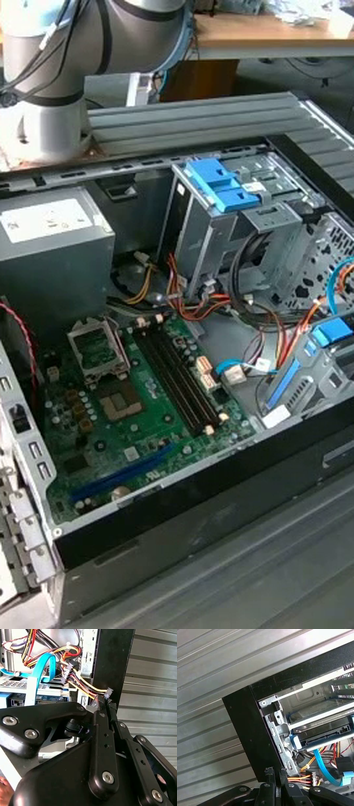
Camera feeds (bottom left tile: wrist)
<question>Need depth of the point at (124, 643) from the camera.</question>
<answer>14.8 cm</answer>
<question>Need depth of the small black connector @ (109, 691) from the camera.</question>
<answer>15.5 cm</answer>
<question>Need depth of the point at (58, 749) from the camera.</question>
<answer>20.9 cm</answer>
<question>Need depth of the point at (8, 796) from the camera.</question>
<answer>39.9 cm</answer>
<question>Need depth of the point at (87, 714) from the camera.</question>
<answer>11.9 cm</answer>
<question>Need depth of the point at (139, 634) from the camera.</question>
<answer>31.1 cm</answer>
